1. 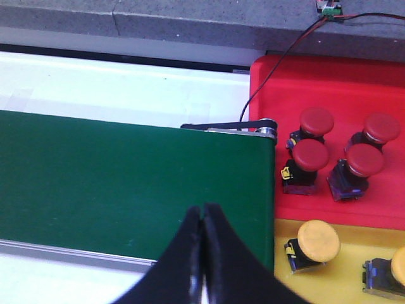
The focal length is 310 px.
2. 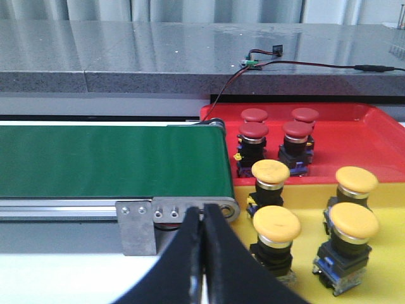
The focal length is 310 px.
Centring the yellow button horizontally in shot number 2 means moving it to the left.
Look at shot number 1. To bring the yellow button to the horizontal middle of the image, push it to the left.
